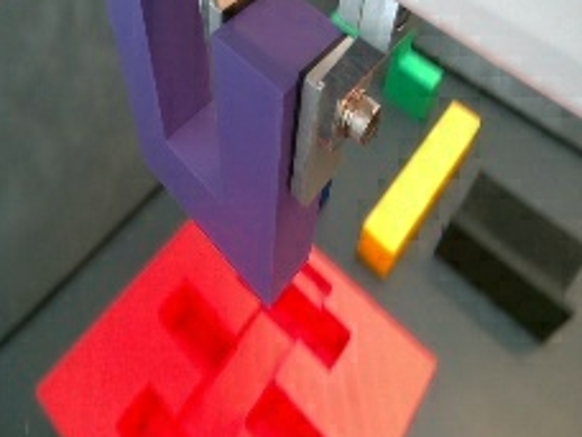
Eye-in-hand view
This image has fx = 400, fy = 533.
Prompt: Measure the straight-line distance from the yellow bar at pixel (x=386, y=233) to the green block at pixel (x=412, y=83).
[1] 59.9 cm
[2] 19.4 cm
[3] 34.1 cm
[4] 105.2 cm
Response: 2

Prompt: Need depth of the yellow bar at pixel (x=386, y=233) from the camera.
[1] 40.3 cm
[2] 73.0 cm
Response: 1

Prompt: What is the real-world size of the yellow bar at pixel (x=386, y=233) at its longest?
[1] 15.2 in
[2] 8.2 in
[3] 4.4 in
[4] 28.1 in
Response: 2

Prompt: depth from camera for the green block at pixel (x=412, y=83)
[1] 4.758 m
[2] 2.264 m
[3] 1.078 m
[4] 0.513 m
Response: 4

